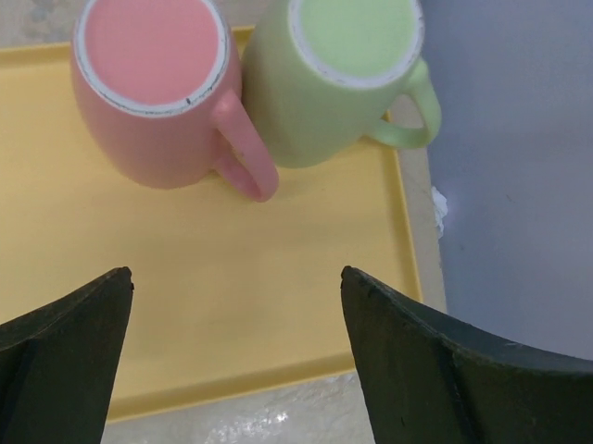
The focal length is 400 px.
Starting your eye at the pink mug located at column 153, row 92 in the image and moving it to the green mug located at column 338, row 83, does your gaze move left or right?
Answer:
right
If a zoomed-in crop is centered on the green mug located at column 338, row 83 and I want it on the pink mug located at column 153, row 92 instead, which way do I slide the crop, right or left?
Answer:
left
